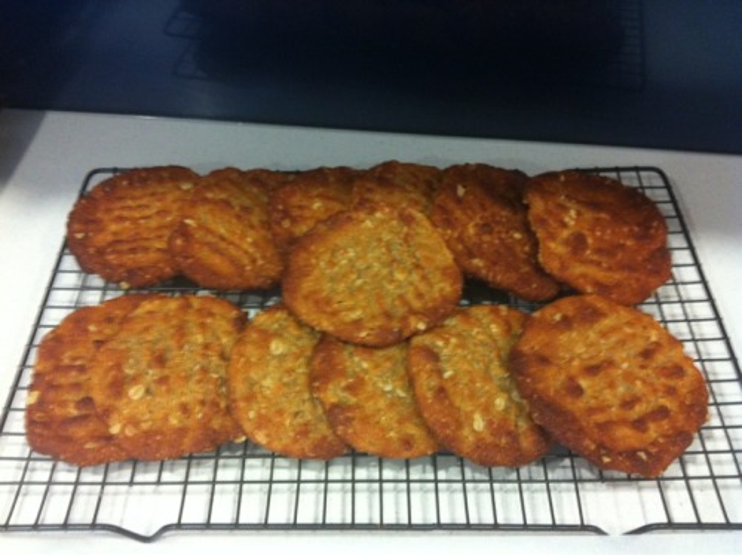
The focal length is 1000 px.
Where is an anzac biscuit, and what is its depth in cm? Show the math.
Location: (610, 383)
Edges: (527, 324), (689, 442)
Apparent size = sqrt((689 - 527)**2 + (442 - 324)**2) = 200 px
Actual size ~ 8.8 cm
Distance from the camera = focal length * actual size / apparent size = 1000 * 8.8 / 200 = 44.0 cm
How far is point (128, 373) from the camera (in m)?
0.45
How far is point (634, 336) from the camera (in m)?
0.46
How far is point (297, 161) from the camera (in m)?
0.58
